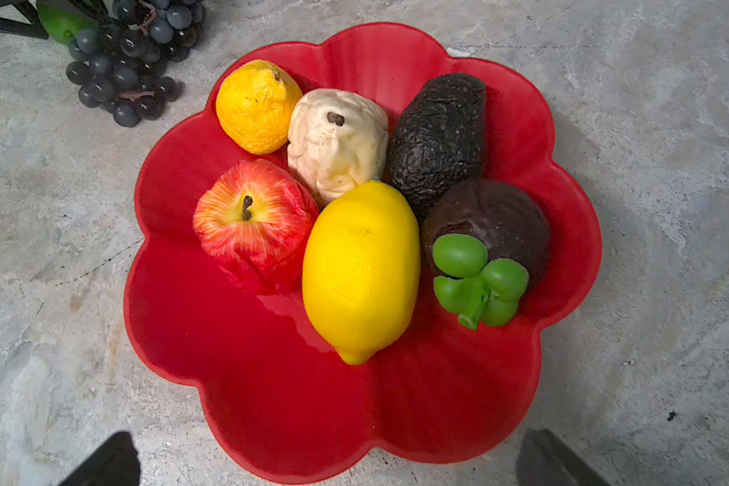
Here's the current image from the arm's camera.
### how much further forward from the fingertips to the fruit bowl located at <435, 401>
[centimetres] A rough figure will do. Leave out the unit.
9

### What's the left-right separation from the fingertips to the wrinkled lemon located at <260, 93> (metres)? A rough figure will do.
left 0.04

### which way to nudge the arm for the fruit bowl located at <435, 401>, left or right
right

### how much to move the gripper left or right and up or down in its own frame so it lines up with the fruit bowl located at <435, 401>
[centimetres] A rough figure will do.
right 5 and down 8

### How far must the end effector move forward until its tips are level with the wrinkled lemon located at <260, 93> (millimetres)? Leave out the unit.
199

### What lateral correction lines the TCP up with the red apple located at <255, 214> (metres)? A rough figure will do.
left 0.04

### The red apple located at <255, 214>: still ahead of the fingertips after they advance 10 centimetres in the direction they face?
yep

